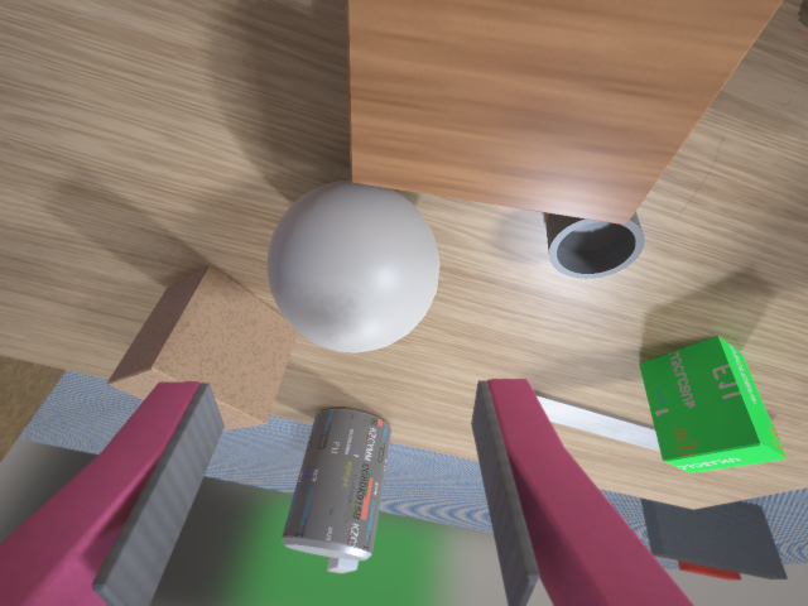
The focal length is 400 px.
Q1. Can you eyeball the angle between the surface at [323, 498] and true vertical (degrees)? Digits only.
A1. 0

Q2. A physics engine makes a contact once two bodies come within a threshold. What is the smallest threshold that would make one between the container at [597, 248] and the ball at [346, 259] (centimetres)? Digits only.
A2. 4

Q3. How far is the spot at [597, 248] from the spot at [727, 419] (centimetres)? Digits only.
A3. 11

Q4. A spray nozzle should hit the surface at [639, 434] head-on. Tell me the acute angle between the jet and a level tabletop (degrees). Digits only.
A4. 90

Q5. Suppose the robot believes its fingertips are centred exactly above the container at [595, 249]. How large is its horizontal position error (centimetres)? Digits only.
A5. 8

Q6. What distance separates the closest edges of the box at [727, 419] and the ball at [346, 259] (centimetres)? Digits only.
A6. 15

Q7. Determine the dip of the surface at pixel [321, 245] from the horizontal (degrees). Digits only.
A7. 62

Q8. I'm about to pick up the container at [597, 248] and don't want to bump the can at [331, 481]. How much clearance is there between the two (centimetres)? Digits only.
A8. 24

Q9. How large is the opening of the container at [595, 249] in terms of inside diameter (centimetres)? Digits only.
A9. 3

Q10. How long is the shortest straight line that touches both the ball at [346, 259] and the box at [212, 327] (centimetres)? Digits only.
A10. 7

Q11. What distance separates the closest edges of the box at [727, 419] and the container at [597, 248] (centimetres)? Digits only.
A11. 10

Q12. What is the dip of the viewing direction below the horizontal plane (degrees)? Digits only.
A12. 37

